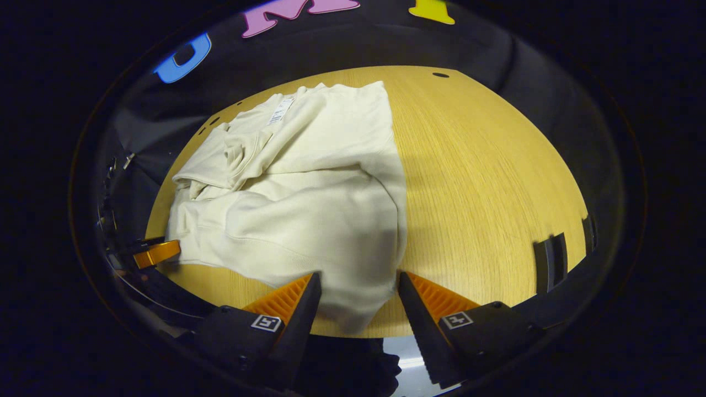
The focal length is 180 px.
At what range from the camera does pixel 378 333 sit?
0.376 ft

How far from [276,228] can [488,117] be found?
416 millimetres

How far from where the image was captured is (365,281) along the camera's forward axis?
139 millimetres

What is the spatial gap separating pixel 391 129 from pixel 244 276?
0.290 m

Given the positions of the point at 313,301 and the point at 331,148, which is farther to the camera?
the point at 331,148

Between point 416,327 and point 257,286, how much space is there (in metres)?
0.166

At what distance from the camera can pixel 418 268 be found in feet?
0.459

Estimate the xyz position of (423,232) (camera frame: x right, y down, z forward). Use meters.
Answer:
(0.066, 0.032, 0.156)

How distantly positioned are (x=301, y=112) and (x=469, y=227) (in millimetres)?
314

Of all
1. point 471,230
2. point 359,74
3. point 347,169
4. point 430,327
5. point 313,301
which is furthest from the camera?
point 359,74

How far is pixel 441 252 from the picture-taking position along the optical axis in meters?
0.143

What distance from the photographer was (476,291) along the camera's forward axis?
0.378ft

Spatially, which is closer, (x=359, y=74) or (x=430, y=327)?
(x=430, y=327)

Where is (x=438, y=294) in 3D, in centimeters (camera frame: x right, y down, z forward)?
(5.6, 7.0, 9.4)

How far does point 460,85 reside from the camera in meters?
0.323

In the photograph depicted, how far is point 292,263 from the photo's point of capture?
150 mm

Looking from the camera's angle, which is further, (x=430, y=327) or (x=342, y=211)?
(x=342, y=211)

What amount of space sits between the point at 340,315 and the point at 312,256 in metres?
0.068

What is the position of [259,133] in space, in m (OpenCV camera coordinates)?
(-0.170, -0.141, 0.263)

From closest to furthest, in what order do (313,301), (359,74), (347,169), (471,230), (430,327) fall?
1. (430,327)
2. (313,301)
3. (471,230)
4. (347,169)
5. (359,74)

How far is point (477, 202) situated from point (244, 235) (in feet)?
0.842

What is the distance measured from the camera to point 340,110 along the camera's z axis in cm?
27.6

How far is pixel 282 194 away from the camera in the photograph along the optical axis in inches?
8.09
